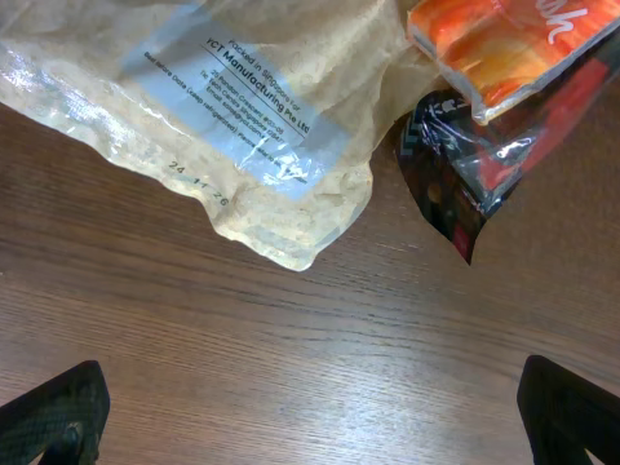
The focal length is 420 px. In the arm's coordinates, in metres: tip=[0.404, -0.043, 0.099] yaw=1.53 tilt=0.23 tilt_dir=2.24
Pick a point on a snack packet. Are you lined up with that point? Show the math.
Snack packet: at (239, 97)
Where the gripper would land: (277, 247)
Error right in the image ≈ -0.014 m
Error up in the image ≈ 0.061 m
Image right, in the arm's axes = (cos(yaw), sin(yaw)) = (cos(1.53), sin(1.53)) = (0.041, 0.999)
Image up, in the arm's axes = (-sin(yaw), cos(yaw)) = (-0.999, 0.041)
Move = error right * image right + error up * image up = -0.014 * (0.041, 0.999) + 0.061 * (-0.999, 0.041) = (-0.062, -0.011) m
Target = tip + move = (0.404, -0.043) + (-0.062, -0.011) = (0.342, -0.054) m
Length of the move = sqrt((-0.062)^2 + (-0.011)^2) = 0.063 m
Lined up (within 0.02 m)? 0.063 >= 0.02, so no
